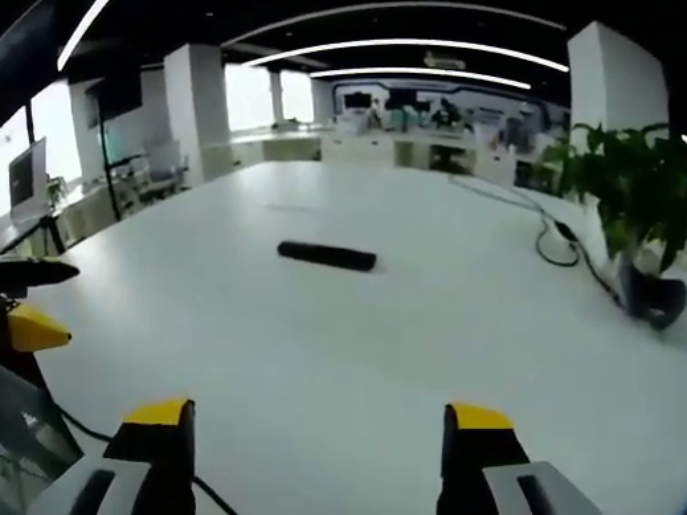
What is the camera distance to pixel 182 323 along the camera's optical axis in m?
0.283

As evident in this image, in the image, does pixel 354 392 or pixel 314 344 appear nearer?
pixel 354 392

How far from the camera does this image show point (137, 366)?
219 mm

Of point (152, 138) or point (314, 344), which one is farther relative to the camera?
point (152, 138)

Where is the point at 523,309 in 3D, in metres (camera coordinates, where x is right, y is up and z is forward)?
(0.234, -0.063, 0.304)

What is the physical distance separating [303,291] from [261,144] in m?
3.288

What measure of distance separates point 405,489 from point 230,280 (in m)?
0.328

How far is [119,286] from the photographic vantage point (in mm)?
347

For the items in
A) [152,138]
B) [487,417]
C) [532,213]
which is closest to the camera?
[487,417]

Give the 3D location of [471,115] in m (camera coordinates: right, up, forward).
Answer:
(2.532, 2.733, 4.511)

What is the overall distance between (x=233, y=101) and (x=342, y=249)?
15.616 ft

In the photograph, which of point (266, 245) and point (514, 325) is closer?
point (514, 325)

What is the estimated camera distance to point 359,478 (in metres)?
0.147

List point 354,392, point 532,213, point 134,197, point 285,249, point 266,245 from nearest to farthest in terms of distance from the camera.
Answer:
1. point 354,392
2. point 285,249
3. point 266,245
4. point 532,213
5. point 134,197

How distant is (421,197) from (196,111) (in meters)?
3.859

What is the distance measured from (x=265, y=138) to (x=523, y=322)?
3.503m

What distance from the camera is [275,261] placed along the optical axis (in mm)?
408

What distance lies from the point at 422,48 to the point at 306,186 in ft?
17.213

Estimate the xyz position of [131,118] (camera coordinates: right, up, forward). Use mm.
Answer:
(-2922, 2040, 2749)

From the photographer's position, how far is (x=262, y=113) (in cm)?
458.0

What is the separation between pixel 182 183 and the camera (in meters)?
2.831

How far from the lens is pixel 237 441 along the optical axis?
0.168 meters

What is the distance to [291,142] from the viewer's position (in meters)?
3.293
